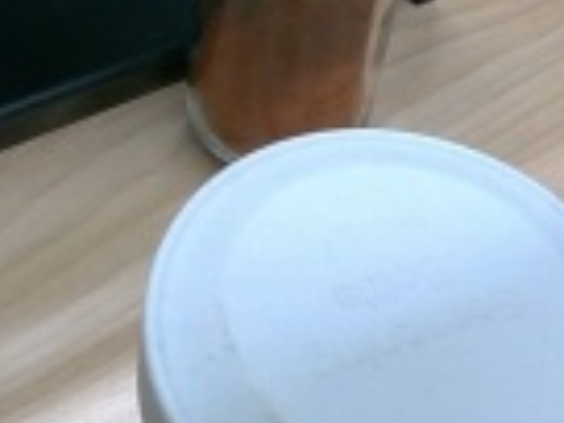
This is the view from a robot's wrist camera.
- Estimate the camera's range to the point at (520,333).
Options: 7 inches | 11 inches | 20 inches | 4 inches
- 4 inches
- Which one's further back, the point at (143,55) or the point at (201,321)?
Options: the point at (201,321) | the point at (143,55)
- the point at (143,55)
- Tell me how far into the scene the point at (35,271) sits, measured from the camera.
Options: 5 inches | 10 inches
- 10 inches
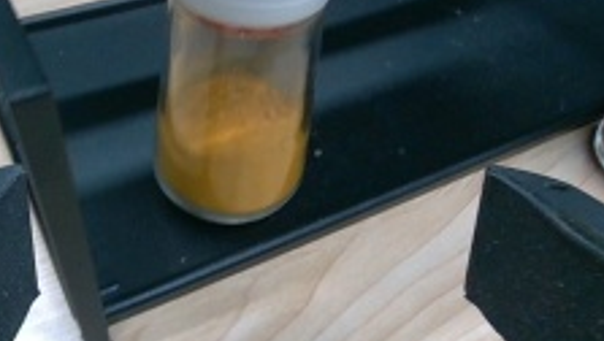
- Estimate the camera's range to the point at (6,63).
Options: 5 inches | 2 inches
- 5 inches
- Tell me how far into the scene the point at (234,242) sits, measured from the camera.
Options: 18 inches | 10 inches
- 10 inches
